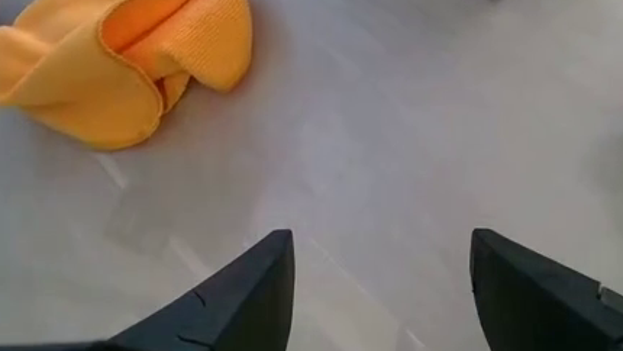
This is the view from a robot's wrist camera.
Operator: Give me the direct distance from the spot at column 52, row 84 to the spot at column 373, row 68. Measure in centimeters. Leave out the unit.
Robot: 18.1
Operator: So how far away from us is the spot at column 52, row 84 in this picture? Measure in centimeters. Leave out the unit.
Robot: 27.3
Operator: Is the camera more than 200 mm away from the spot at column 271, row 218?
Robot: Yes.
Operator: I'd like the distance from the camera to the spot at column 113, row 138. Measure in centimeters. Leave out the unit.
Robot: 28.6
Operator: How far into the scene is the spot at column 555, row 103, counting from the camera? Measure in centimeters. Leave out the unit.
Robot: 22.8
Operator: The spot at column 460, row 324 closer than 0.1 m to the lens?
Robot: No.
